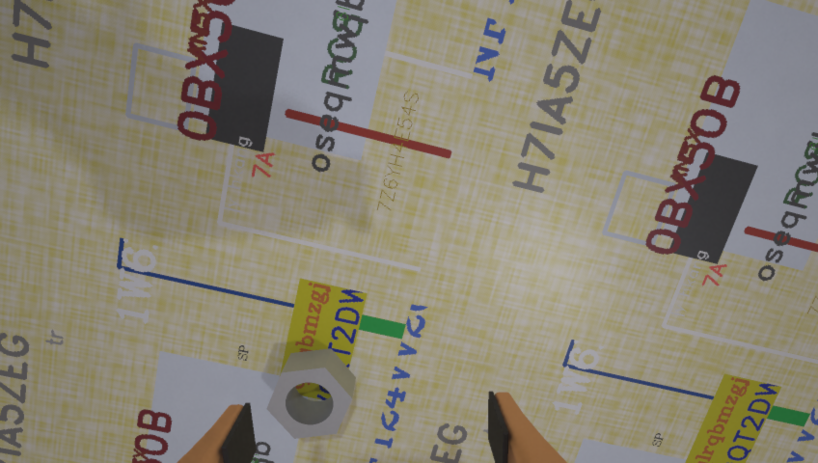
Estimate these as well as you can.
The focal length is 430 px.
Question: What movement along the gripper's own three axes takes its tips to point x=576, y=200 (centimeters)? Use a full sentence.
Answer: To touch point x=576, y=200, the robot must shift its gripper 10.1 centimeters to the right, 4.4 centimeters up and 11.2 centimeters forward.

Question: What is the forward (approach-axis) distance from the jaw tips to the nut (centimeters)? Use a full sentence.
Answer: The approach-axis offset between the TCP and the nut is 10.1 centimeters.

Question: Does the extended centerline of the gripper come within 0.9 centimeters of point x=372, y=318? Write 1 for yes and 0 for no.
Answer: 0

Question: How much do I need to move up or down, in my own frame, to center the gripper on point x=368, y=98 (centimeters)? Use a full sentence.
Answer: Relative to where the jaws point in the wrist view, point x=368, y=98 is 9.4 centimeters up.

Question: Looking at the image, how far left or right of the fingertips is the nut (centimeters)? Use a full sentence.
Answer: The side-to-side move that centers the gripper on the nut is 4.3 centimeters to the left.

